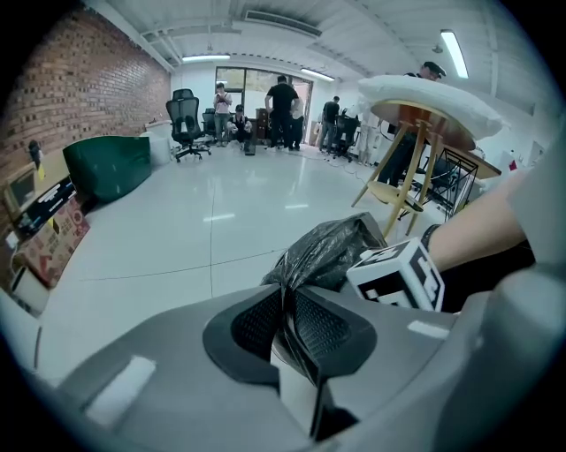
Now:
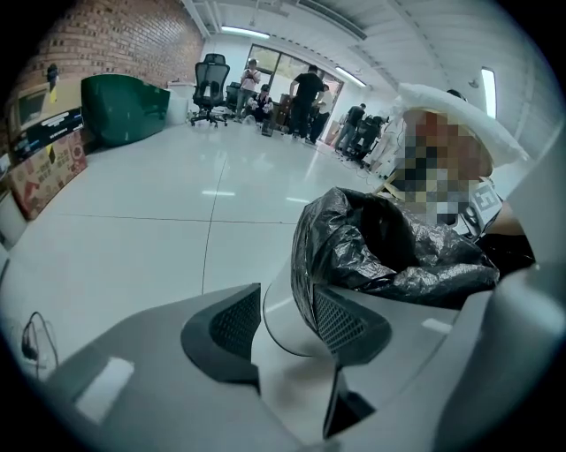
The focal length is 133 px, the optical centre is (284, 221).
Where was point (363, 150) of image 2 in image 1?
[347, 144]
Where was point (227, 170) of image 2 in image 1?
[217, 207]
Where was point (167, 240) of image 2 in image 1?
[179, 290]
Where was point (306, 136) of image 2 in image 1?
[289, 144]
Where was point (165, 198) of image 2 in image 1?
[168, 250]
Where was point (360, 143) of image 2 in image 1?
[343, 138]
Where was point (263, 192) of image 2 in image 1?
[253, 222]
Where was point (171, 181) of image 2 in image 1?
[169, 231]
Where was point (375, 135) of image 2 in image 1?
[355, 126]
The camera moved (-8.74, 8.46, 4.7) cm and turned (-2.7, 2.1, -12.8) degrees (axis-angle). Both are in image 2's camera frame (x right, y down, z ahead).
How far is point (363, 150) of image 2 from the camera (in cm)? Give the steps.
Match in image 1: (347, 144)
Lens distortion: too large to triangulate
Depth by eye ≈ 265.8 cm
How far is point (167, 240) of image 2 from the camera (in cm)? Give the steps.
Match in image 1: (179, 290)
Lens distortion: too large to triangulate
Depth by eye ≈ 33.8 cm
